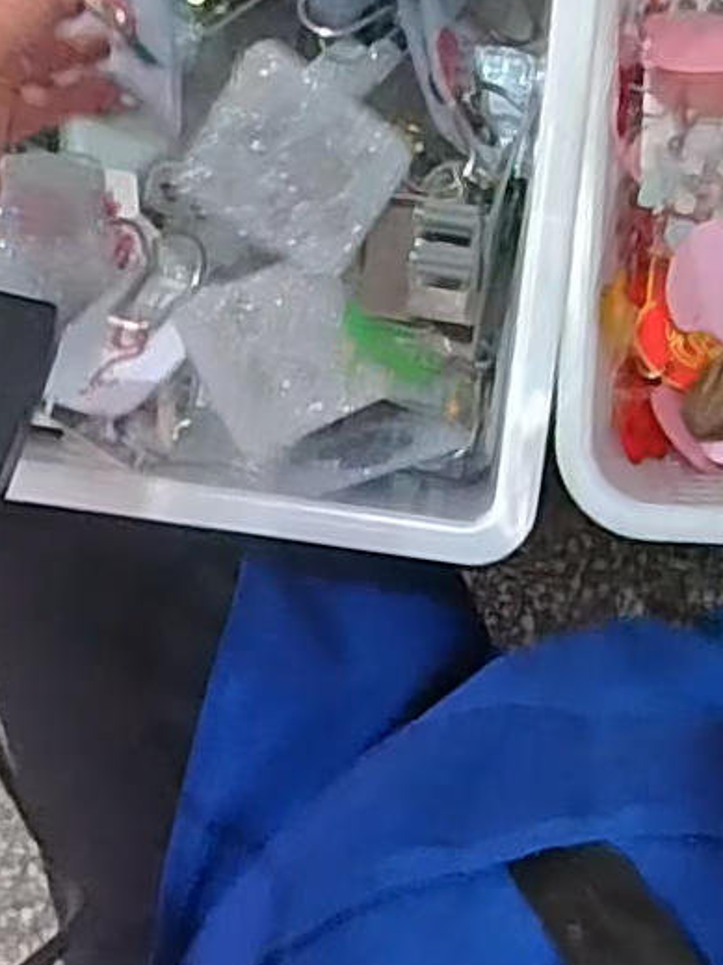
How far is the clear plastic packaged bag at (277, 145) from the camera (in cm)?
49.5
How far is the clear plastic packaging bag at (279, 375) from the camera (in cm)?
49.4
